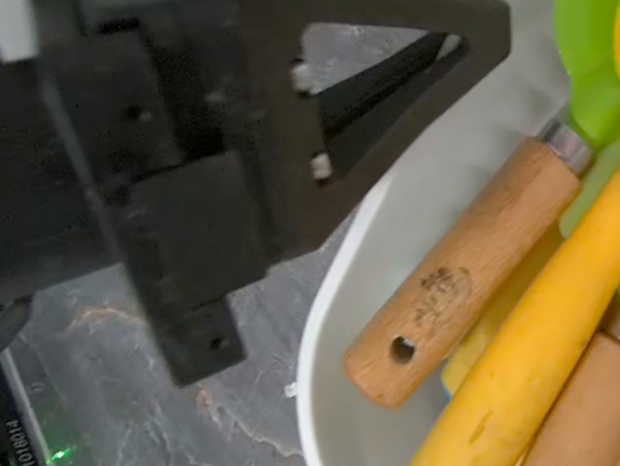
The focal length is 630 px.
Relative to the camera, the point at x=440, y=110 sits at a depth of 0.17 meters.
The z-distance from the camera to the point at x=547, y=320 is 0.16 meters.
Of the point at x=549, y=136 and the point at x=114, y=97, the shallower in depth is the point at x=114, y=97.
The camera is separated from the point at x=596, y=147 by 0.16 meters.
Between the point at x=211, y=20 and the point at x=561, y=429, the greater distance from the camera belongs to the point at x=561, y=429.
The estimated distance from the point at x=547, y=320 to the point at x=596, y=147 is 0.05 meters.
